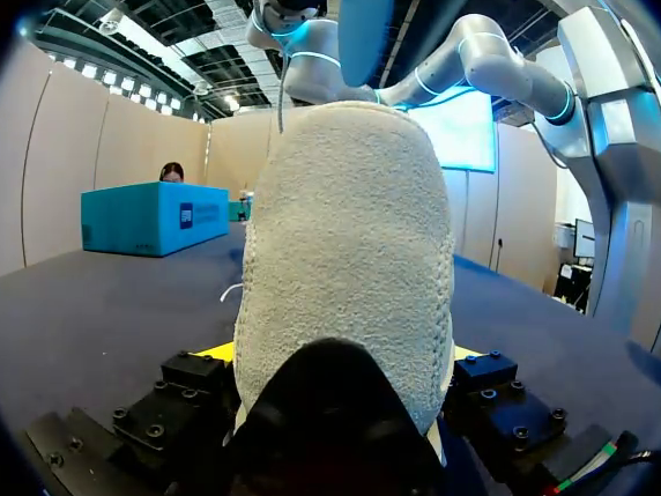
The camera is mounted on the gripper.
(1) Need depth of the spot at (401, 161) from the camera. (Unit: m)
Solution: approximately 0.078 meters
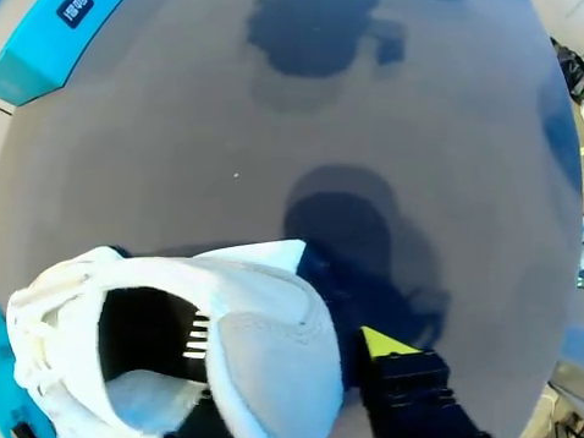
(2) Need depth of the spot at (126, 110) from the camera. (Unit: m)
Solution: approximately 0.189 meters
